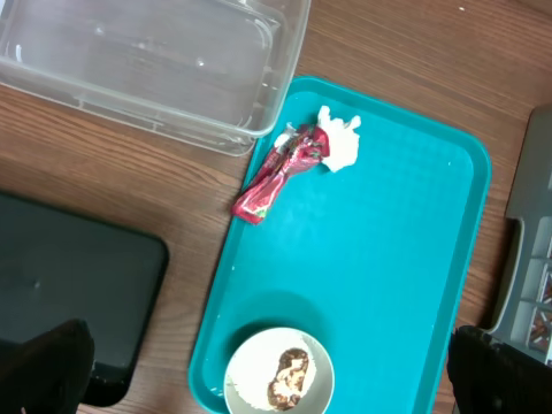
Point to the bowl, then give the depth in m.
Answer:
[280,372], 0.425 m

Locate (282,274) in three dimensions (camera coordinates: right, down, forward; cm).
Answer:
(0.8, 8.1, 45.3)

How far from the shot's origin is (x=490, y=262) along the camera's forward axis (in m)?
0.503

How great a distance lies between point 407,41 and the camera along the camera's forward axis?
49.6 centimetres

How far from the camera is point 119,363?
416 mm

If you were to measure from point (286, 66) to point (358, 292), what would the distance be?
0.281 m

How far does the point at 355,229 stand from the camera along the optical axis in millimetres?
471

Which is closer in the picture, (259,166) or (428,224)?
(259,166)

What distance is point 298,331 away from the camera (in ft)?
1.405

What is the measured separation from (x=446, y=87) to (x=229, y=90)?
0.955 ft

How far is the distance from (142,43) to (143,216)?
205mm

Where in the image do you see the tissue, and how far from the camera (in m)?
(340,143), 0.439 m

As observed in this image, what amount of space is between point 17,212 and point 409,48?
518 mm

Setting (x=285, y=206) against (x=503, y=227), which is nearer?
(x=285, y=206)

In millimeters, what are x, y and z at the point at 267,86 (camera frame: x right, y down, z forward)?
(-11, -148, 460)

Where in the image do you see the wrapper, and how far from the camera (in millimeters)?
[277,175], 416 millimeters

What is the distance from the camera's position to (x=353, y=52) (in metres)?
0.483

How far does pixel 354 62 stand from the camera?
0.482 m

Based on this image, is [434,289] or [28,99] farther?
[434,289]

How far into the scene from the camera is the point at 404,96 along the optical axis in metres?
0.492
